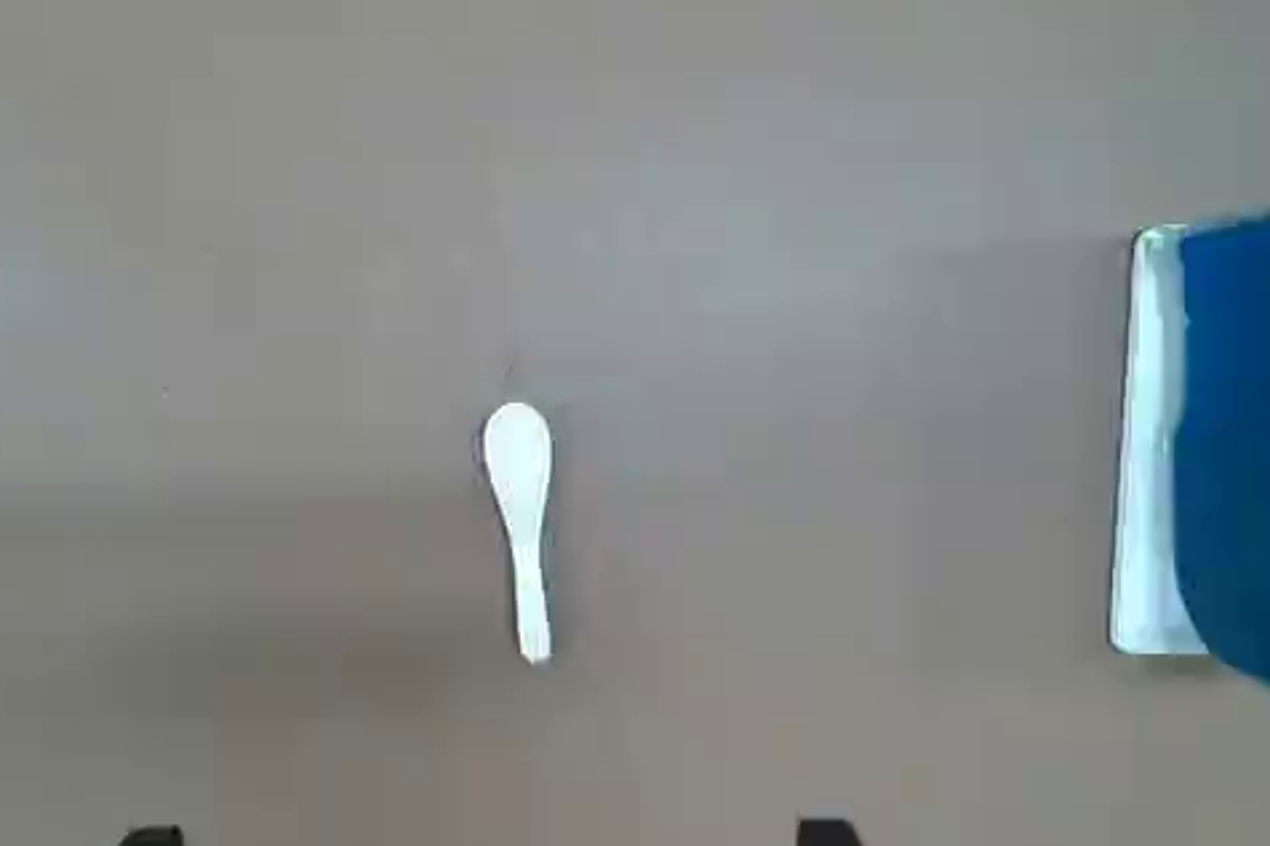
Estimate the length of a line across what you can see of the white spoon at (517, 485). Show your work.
Actual size ≈ 12.0 cm
Edges: (517, 404), (517, 615)
Apparent size = 615 - 404 = 211 px
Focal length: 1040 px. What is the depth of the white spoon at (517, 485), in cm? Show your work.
Distance from the camera = focal length · actual size / apparent size = 1040 · 12.0 / 211 = 59.1 cm
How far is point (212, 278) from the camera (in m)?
0.572
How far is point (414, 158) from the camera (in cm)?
56.4
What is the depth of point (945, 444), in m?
0.576
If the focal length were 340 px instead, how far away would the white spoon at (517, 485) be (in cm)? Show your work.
Distance from the camera = focal length · actual size / apparent size = 340 · 12.0 / 211 = 19.3 cm
